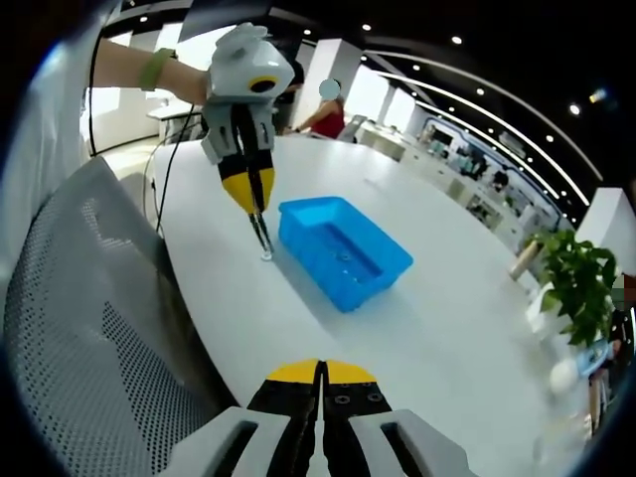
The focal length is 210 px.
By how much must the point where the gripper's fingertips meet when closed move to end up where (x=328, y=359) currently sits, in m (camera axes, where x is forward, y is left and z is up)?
(0.074, -0.004, -0.045)

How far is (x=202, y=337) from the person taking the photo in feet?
0.565

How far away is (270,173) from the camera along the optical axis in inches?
8.31

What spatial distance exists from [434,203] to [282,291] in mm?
777

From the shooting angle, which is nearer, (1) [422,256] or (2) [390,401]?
(2) [390,401]

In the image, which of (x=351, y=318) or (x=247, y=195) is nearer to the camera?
(x=247, y=195)

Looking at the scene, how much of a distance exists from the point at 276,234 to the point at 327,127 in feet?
5.694

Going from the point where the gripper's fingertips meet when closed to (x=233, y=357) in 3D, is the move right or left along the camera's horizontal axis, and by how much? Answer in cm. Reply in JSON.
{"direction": "left", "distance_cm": 8.7}

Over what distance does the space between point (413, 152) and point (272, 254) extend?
2.776 meters

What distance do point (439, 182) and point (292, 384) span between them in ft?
9.192

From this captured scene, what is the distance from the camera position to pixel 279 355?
0.617 feet

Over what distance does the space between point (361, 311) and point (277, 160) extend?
47.7cm

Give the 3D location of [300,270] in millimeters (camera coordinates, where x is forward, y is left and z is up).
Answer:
(277, 26, -19)

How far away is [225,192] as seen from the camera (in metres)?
0.357

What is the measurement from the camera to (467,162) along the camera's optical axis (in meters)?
3.331

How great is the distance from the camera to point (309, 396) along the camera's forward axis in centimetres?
6.7

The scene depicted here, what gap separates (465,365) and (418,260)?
22.4 centimetres

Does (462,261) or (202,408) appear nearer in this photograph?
(202,408)

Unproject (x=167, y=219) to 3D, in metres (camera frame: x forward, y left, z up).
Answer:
(0.264, 0.241, 0.059)

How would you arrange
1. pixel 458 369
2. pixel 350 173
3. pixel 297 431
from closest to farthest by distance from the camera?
pixel 297 431 < pixel 458 369 < pixel 350 173

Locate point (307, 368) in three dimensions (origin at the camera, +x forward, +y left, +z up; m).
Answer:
(0.091, 0.006, -0.054)

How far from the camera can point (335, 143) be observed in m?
0.943

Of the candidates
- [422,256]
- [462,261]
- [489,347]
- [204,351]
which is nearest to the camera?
[204,351]

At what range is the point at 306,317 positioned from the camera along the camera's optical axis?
0.229 m

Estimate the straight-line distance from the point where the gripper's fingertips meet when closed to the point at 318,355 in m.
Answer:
0.085

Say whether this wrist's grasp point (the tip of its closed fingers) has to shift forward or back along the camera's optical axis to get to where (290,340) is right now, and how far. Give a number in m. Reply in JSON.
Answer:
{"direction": "forward", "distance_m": 0.078}

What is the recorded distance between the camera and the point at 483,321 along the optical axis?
1.047 feet
